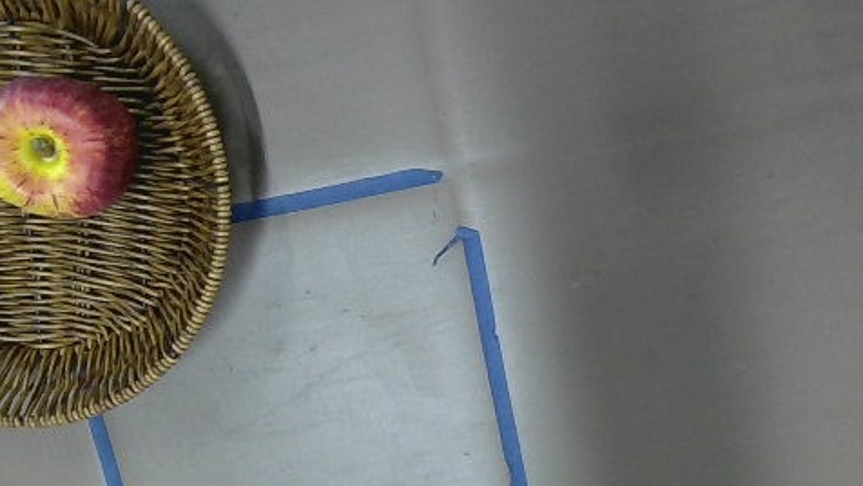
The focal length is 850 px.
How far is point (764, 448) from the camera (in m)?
0.48
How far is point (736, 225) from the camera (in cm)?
45.0
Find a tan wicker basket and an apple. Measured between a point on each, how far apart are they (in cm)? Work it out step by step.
Tan wicker basket: at (55, 318), depth ≈ 47.3 cm
Apple: at (55, 136), depth ≈ 38.9 cm
Gap across the image ≈ 9.5 cm
Depth gap = 47.3 - 38.9 = 8.4 cm
Distance = √(gap across the image² + depth gap²) = √(9.5² + 8.4²) = 12.7 cm
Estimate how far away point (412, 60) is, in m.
0.44
